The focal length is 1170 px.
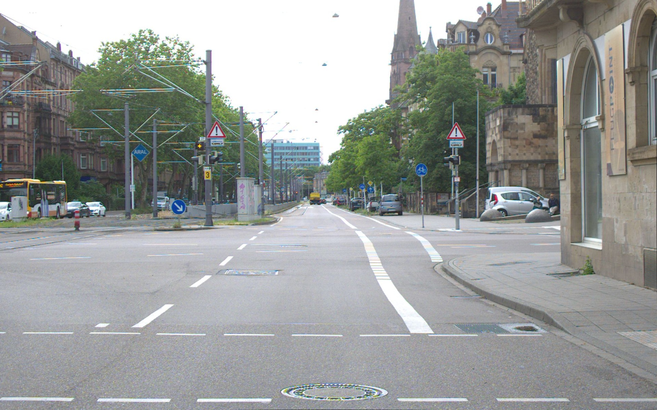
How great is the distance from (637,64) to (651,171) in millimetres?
1596

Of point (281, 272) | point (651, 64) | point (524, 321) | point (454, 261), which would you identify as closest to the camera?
point (524, 321)

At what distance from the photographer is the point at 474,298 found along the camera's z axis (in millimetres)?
18189

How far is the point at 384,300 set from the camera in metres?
17.2

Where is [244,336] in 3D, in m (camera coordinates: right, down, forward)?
(-0.85, 1.40, 12.23)

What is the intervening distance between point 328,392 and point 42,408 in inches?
82.2

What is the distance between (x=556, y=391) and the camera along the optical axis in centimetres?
880

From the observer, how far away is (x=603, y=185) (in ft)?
68.8

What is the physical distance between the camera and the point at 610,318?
522 inches

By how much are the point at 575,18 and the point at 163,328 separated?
10127mm

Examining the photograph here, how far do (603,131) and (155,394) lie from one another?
13923mm

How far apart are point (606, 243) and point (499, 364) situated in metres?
10.2

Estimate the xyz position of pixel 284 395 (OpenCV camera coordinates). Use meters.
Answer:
(-0.30, 1.42, 8.58)

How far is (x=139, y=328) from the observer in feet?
42.6

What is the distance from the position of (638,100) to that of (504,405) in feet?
32.2

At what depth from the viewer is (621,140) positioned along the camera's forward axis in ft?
58.8

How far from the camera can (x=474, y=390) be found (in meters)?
8.82

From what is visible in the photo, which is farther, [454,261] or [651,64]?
[454,261]

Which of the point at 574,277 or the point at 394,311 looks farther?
the point at 574,277

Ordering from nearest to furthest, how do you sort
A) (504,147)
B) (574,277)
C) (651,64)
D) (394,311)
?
(394,311) < (651,64) < (574,277) < (504,147)

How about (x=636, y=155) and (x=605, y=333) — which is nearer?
(x=605, y=333)

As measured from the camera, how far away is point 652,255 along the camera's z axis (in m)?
16.4

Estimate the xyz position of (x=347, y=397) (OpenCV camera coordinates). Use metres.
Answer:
(0.15, 1.42, 8.47)
